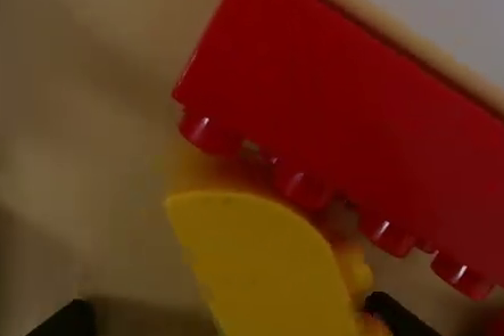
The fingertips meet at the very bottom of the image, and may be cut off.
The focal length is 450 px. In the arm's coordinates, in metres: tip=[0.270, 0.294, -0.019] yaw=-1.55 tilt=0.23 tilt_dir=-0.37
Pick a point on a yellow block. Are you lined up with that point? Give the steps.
Yellow block: at (294, 309)
Spot straight below the gripper: (230, 320)
Gap right in the image ~ 0.008 m
Gap up in the image ~ 0.016 m
Image right, in the arm's axes = (cos(yaw), sin(yaw)) = (cos(-1.55), sin(-1.55)) = (0.021, -1.000)
Image up, in the arm's axes = (-sin(yaw), cos(yaw)) = (1.000, 0.021)
Move = gap right * image right + gap up * image up = 0.008 * (0.021, -1.000) + 0.016 * (1.000, 0.021) = (0.016, -0.008) m
Target = tip + move = (0.270, 0.294) + (0.016, -0.008) = (0.286, 0.286) m
Distance to move = sqrt(0.016**2 + (-0.008)**2) = 0.018 m
Lined up (within 0.02 m)? 0.018 < 0.02, so yes
